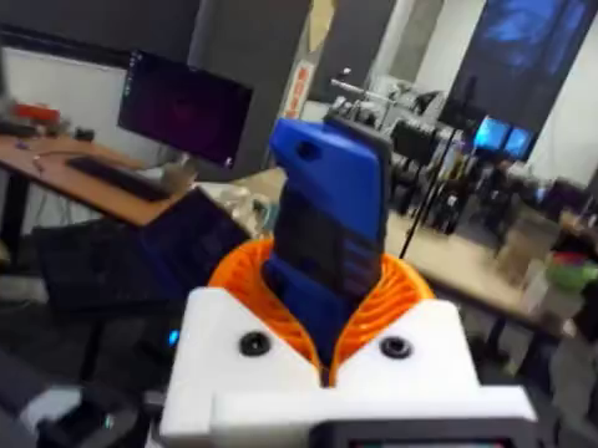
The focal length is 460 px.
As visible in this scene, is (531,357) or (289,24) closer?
(531,357)

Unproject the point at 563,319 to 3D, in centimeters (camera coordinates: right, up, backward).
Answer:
(120.0, -43.3, -202.9)

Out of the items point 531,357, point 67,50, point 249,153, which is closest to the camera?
point 531,357

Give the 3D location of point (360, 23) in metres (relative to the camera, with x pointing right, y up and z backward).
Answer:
(0.809, 2.636, -5.897)

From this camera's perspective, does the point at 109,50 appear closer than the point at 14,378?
No

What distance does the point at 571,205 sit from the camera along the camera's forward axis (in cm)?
587.9

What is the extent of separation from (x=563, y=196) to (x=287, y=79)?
4.593 meters

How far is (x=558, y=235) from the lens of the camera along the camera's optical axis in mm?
2437

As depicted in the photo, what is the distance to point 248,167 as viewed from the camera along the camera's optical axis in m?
3.266

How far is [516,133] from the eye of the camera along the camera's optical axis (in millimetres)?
6530

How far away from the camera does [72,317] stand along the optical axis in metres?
0.866

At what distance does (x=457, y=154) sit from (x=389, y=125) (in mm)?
985

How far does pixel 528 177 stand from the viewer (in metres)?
6.054

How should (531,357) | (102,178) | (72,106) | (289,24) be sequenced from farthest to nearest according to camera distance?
(289,24) → (72,106) → (531,357) → (102,178)

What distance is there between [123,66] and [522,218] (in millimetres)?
2420

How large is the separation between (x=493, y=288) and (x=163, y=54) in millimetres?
2397

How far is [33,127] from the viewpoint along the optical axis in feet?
7.108

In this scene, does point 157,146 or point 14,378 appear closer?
point 14,378

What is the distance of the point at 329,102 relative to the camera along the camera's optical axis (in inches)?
235.77

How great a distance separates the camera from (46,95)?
225.7 cm

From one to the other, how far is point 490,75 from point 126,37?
5653mm

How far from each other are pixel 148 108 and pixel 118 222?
0.682 metres

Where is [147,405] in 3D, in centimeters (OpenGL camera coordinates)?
(-10.7, -12.8, -32.8)
